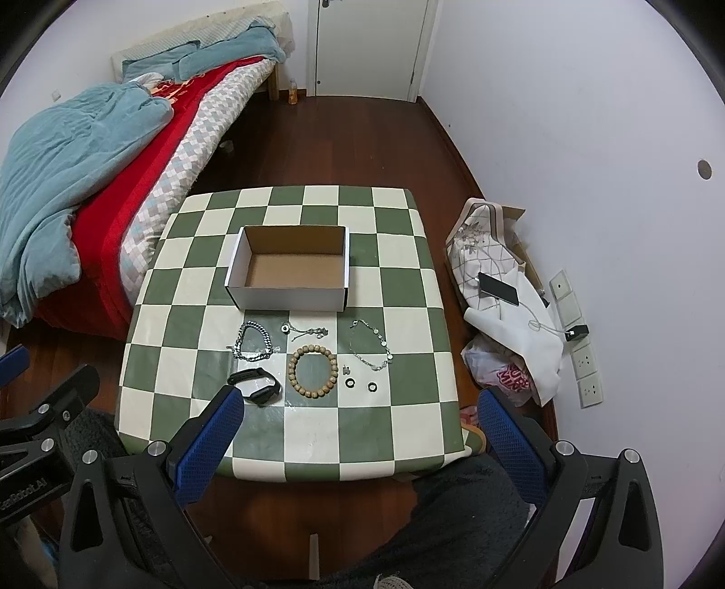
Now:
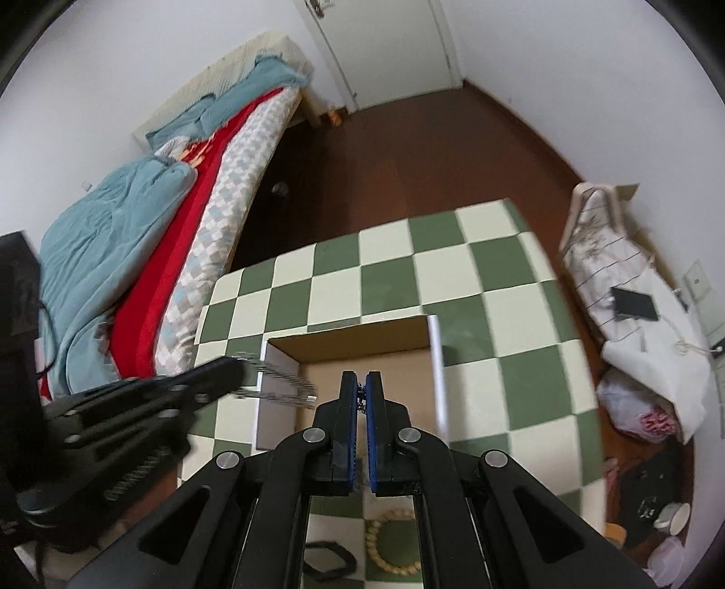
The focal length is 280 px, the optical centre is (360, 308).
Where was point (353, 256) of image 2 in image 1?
[298, 198]
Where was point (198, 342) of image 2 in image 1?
[165, 238]
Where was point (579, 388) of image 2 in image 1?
[431, 294]
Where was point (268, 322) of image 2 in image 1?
[230, 229]
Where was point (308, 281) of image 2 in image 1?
[264, 208]
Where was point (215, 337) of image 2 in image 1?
[182, 234]
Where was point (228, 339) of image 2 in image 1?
[194, 236]
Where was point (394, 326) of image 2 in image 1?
[325, 230]
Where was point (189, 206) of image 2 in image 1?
[165, 137]
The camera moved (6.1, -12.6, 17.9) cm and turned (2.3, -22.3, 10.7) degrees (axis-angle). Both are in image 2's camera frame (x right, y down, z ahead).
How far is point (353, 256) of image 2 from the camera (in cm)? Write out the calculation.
Match in image 1: (298, 198)
Lens distortion: too large to triangulate
Estimated depth ~ 39.6 cm
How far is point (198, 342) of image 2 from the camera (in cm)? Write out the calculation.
Match in image 1: (165, 238)
Lens distortion: too large to triangulate
Estimated depth ~ 42.7 cm
